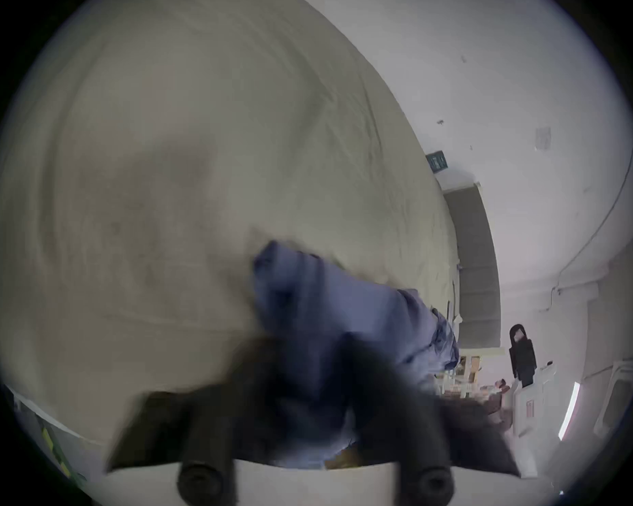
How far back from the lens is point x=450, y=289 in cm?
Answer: 79.1 cm.
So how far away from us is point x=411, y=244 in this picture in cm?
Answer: 30.2 cm.
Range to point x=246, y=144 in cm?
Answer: 9.1 cm.
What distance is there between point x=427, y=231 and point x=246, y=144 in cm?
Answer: 48.3 cm.
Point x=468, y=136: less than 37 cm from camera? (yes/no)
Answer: No.
